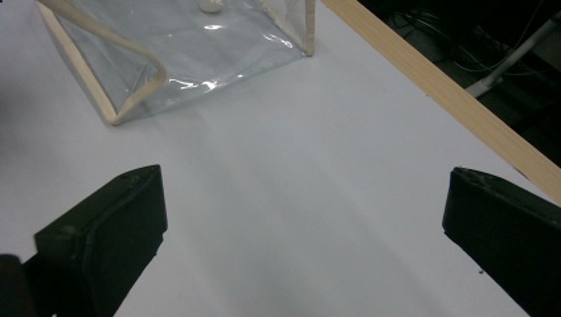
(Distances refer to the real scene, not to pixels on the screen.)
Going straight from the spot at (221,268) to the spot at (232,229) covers 0.032 m.
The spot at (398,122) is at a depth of 0.331 m.
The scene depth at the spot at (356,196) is 0.272 m.
